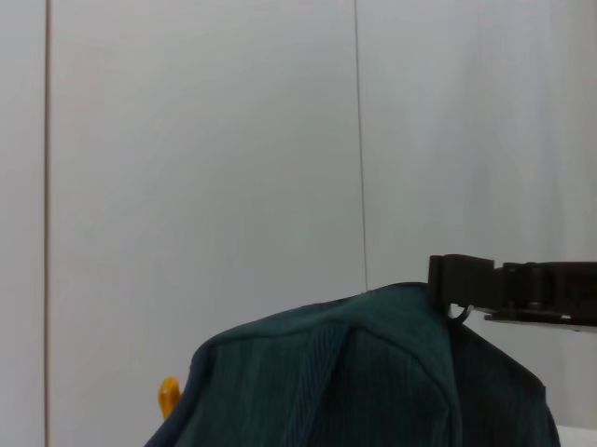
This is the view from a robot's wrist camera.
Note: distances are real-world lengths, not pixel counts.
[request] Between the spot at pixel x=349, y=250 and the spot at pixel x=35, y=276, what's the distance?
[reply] From the spot at pixel x=349, y=250 to the spot at pixel x=35, y=276 it is 345 mm.
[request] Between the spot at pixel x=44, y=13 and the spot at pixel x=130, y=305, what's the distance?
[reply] From the spot at pixel x=44, y=13 to the spot at pixel x=130, y=305 it is 219 mm.
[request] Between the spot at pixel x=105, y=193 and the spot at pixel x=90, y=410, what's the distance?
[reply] From the spot at pixel x=105, y=193 to the spot at pixel x=90, y=410 it is 157 mm.
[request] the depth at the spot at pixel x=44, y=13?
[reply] Looking through the camera, the spot at pixel x=44, y=13 is about 403 mm away.
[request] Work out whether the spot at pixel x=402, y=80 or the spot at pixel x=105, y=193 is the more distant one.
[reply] Of the pair the spot at pixel x=402, y=80 and the spot at pixel x=105, y=193, the one farther out is the spot at pixel x=402, y=80.
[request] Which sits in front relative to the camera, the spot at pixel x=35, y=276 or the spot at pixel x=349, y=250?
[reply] For the spot at pixel x=35, y=276 versus the spot at pixel x=349, y=250, closer to the camera is the spot at pixel x=35, y=276.
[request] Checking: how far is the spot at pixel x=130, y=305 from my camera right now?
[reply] The depth of the spot at pixel x=130, y=305 is 434 mm.
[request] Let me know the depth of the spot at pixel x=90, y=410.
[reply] The spot at pixel x=90, y=410 is at a depth of 406 mm.
